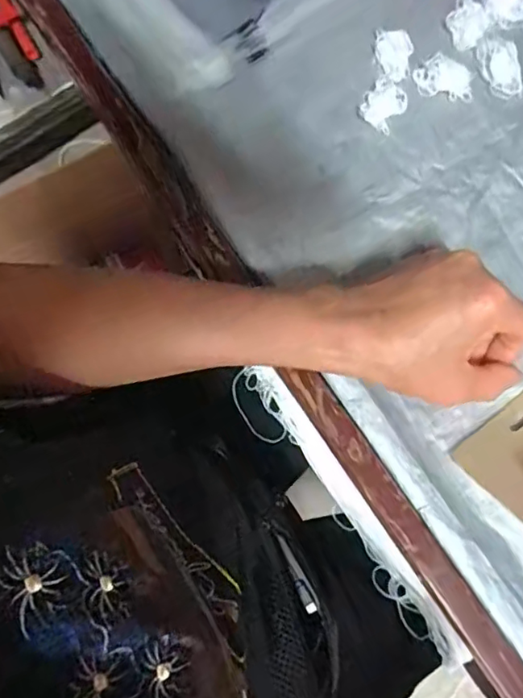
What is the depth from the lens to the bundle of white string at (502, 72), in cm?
40.8
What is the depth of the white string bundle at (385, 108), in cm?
40.3
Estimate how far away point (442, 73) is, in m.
0.407
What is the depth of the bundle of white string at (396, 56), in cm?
41.3
